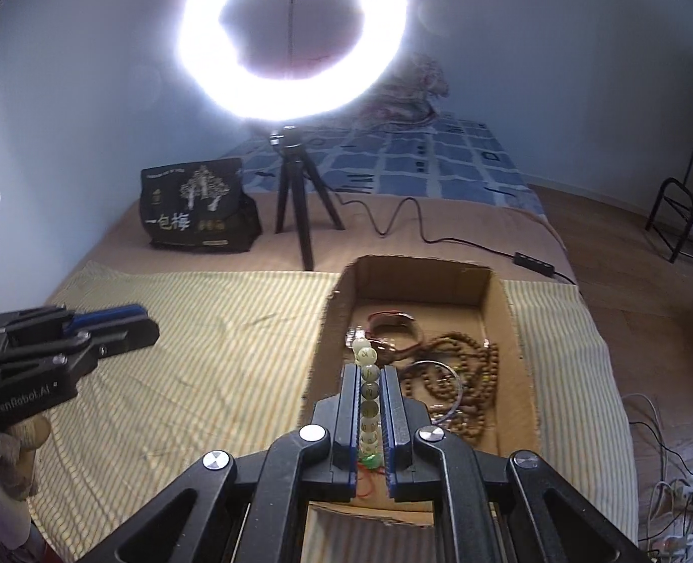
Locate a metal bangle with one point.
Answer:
(437, 385)

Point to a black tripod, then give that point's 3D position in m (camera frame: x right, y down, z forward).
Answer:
[301, 214], at (-0.064, -0.095, 0.430)

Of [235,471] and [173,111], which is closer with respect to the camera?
[235,471]

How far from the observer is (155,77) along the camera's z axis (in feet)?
2.014

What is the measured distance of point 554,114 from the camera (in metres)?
1.184

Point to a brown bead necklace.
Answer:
(468, 365)

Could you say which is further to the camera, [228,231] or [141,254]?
[141,254]

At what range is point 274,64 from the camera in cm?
31.2

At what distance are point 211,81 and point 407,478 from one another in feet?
1.406

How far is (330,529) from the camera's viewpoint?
19.1 centimetres

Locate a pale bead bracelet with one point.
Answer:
(368, 395)

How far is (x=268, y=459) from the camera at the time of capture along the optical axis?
0.223ft

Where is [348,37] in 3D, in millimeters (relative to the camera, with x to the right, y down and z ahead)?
(-2, -284, 279)

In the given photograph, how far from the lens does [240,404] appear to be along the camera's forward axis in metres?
0.284

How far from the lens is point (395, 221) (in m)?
0.533

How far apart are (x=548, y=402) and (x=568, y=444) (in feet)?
0.175

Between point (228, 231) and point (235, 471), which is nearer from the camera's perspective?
point (235, 471)

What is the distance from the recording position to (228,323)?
0.370 metres

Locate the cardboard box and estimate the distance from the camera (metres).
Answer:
[510,325], 0.266 metres

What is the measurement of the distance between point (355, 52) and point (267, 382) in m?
0.383

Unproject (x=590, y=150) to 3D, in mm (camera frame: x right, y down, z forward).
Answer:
(1350, -755, 1221)

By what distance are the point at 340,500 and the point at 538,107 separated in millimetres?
1788

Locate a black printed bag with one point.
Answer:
(196, 209)
